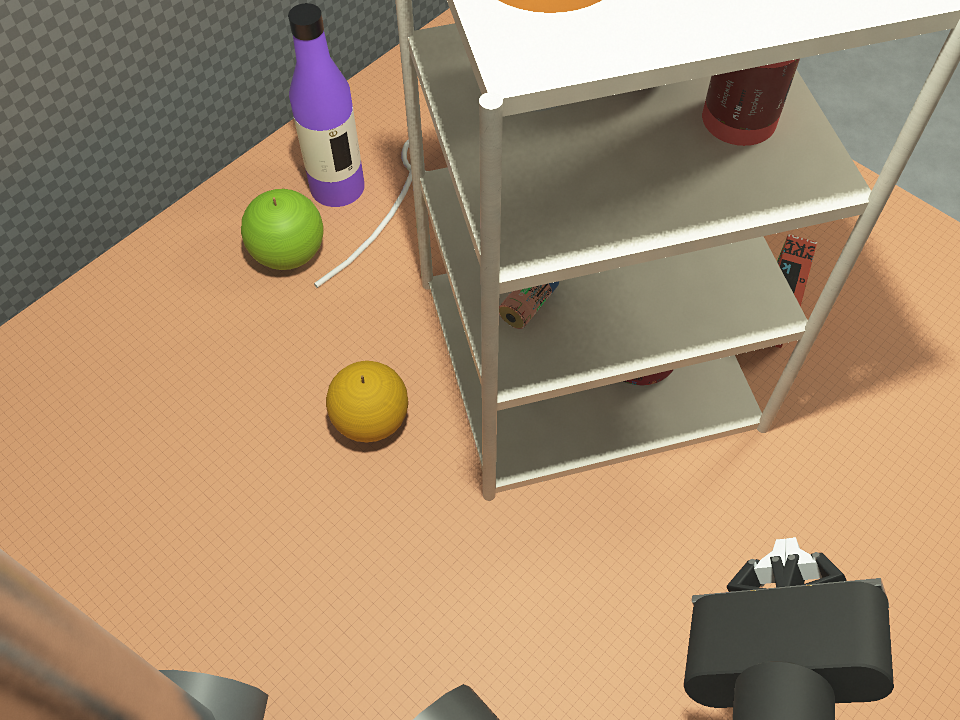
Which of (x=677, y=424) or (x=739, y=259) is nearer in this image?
(x=739, y=259)

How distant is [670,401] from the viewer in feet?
3.09

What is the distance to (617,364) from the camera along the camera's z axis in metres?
0.78

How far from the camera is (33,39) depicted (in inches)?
38.90

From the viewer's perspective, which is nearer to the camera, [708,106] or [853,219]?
[708,106]

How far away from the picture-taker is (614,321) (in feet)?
2.63

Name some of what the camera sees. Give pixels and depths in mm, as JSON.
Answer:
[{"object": "bottle", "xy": [323, 114], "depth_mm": 968}]

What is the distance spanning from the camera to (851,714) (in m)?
0.80

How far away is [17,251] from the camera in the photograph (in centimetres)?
113.2

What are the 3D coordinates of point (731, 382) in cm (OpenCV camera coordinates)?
(23.9, 2.1, 95.2)

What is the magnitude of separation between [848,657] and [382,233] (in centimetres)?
66.8

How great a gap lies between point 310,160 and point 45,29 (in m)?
0.29

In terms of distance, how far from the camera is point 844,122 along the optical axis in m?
2.24

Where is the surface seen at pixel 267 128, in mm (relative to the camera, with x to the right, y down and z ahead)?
(-282, -307, 1327)

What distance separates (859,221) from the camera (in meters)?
0.68

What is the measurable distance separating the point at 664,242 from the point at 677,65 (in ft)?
0.51

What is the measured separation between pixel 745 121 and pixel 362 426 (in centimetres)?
41.7

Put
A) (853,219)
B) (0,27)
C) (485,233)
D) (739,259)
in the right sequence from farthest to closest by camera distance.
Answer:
(853,219) → (0,27) → (739,259) → (485,233)
